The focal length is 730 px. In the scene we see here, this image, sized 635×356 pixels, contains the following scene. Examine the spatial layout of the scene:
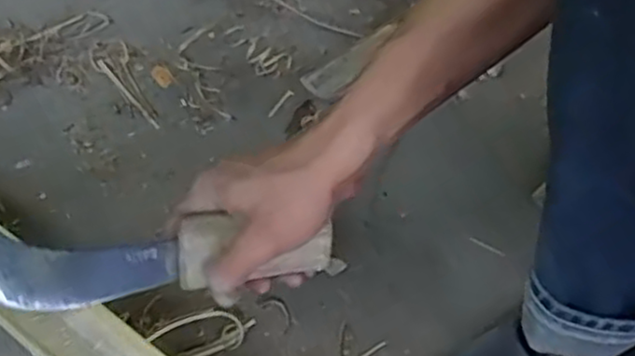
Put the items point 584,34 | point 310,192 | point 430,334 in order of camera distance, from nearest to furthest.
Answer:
1. point 584,34
2. point 310,192
3. point 430,334

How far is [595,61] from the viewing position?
0.255 m

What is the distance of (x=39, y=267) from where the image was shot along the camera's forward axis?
453 millimetres

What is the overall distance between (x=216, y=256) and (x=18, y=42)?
0.376 m

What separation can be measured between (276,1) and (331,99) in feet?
0.488

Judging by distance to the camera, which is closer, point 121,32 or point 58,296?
point 58,296

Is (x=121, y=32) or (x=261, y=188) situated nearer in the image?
(x=261, y=188)

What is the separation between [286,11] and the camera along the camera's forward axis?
75.1 cm

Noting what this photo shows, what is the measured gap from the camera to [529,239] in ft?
2.050

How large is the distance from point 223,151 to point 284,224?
0.223m

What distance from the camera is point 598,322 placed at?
0.354 m

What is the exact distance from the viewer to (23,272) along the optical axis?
0.450 meters

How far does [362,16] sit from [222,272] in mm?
400

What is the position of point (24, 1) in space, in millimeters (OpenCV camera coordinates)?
(-296, -179, 725)

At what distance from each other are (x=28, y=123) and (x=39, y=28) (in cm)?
11.3

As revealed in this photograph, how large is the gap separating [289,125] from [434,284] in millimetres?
196

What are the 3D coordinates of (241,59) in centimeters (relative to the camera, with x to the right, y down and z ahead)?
(-7.4, -11.6, 70.7)

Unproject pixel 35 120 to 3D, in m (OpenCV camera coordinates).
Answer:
(-0.255, -0.052, 0.651)

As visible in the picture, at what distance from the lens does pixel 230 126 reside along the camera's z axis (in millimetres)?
664

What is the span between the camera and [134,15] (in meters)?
0.730

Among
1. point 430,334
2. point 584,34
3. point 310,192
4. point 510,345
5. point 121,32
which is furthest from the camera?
point 121,32

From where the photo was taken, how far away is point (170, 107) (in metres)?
0.668

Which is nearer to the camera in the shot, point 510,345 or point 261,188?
point 261,188
